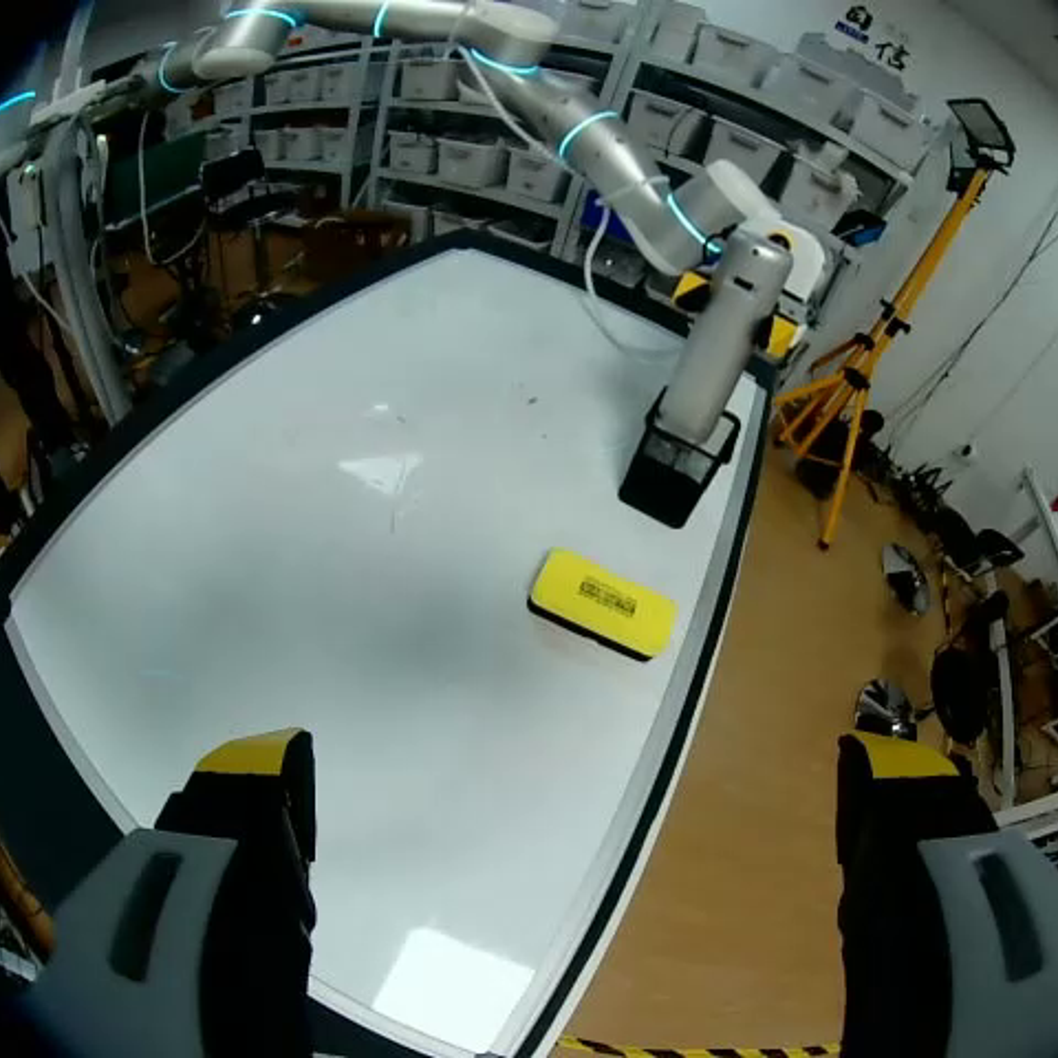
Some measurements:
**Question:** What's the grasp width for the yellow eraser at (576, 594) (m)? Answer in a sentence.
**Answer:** I'd estimate 0.053m.

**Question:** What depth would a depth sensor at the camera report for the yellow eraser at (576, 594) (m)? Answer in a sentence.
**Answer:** The camera is 0.348m from the yellow eraser at (576, 594).

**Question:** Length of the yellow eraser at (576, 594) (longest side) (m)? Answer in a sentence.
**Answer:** It comes to about 0.111m.

